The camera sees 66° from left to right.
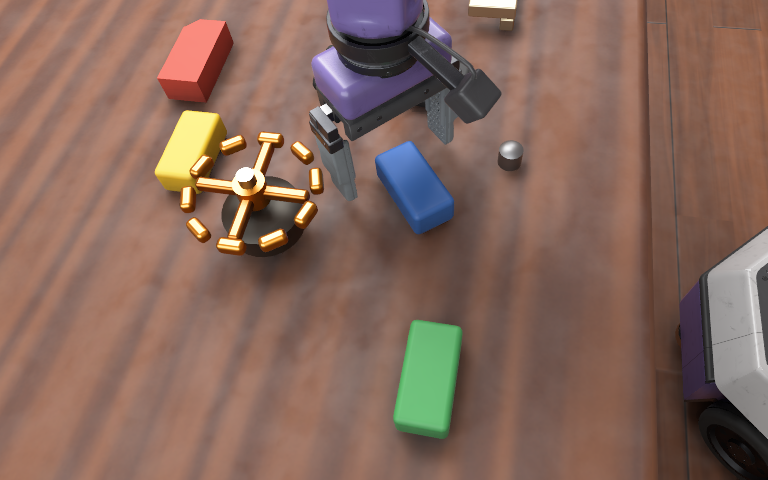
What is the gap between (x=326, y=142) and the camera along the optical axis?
445mm

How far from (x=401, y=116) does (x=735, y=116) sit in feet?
3.999

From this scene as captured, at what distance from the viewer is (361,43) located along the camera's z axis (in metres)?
0.389

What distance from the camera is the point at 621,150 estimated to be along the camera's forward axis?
0.546 meters

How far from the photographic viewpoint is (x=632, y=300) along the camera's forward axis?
472mm

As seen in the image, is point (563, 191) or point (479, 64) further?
point (479, 64)

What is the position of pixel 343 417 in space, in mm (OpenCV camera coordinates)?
(-31, 134, 445)

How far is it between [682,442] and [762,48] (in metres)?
1.089

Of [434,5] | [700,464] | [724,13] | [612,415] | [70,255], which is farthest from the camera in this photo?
[724,13]

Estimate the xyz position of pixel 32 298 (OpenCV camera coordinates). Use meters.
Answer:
(-0.310, 0.052, 0.518)

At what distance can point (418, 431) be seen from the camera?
420 mm

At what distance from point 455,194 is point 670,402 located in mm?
836

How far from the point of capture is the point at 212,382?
467mm

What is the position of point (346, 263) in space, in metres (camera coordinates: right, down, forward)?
(-0.033, 0.020, 0.510)

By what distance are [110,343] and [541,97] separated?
0.458 metres

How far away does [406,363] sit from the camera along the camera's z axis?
16.98 inches

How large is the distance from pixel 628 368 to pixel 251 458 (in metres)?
0.290

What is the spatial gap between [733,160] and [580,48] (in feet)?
3.231

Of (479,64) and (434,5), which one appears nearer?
(479,64)

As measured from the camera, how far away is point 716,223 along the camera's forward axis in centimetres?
130.5

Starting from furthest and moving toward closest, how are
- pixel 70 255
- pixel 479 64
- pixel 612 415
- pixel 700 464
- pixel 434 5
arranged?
pixel 700 464
pixel 434 5
pixel 479 64
pixel 70 255
pixel 612 415

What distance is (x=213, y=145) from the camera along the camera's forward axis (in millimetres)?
567

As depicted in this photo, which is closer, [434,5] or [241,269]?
[241,269]
